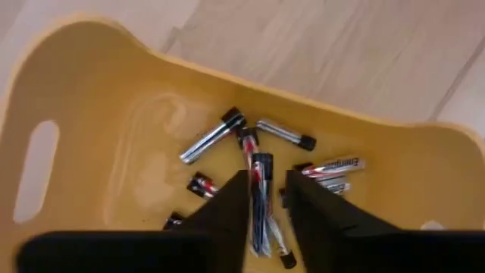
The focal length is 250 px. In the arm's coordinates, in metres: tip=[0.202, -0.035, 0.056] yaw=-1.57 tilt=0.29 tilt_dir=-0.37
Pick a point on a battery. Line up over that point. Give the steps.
Battery: at (261, 227)
Where the gripper would land: (267, 182)
Error right in the picture ≈ -0.004 m
Error up in the picture ≈ -0.017 m
Picture right, in the arm's axes = (cos(yaw), sin(yaw)) = (cos(-1.57), sin(-1.57)) = (0.001, -1.000)
Picture up, in the arm's axes = (-sin(yaw), cos(yaw)) = (1.000, 0.001)
Move = error right × picture right + error up × picture up = -0.004 × (0.001, -1.000) + (-0.017) × (1.000, 0.001) = (-0.017, 0.004) m
Target = tip + move = (0.202, -0.035) + (-0.017, 0.004) = (0.185, -0.031) m
Length of the move = √((-0.017)² + 0.004²) = 0.017 m
Lined up before the move (within 0.02 m)? 0.017 < 0.02, so yes
